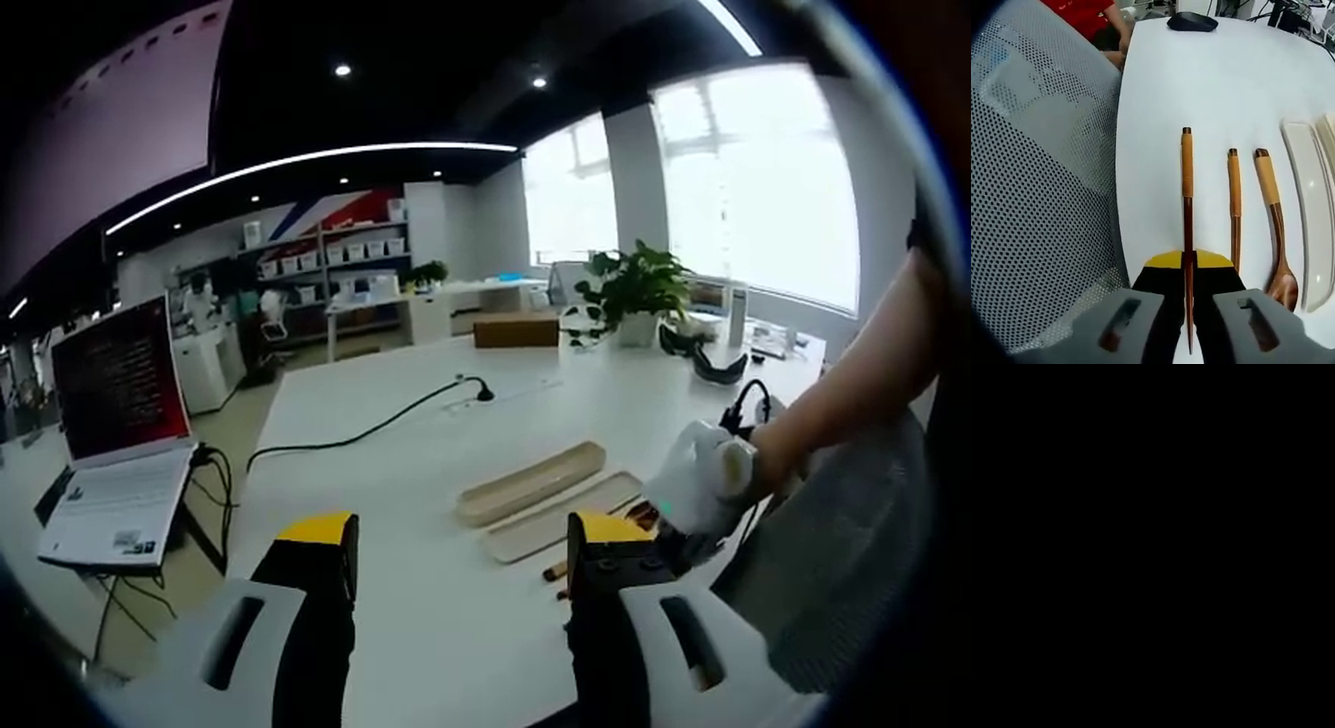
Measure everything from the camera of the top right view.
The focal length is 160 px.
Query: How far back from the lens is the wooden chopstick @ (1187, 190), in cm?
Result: Around 13.6 centimeters.
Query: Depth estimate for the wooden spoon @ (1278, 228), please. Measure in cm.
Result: Around 11.0 centimeters.
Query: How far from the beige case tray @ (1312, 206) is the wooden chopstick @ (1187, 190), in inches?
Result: Around 5.4 inches.
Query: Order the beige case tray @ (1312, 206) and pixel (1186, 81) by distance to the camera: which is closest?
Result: The beige case tray @ (1312, 206).
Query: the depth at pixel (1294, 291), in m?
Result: Around 0.084 meters.
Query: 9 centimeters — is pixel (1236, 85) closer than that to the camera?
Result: Nope.
